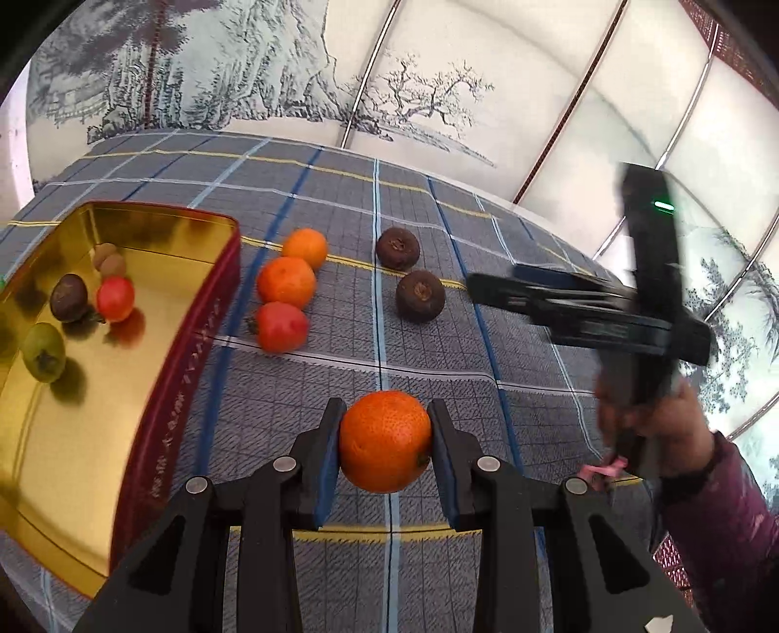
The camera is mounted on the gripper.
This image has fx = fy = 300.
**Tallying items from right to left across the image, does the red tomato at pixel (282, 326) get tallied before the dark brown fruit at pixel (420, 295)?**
no

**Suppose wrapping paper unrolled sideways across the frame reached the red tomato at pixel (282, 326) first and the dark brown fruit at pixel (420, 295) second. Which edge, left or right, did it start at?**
left

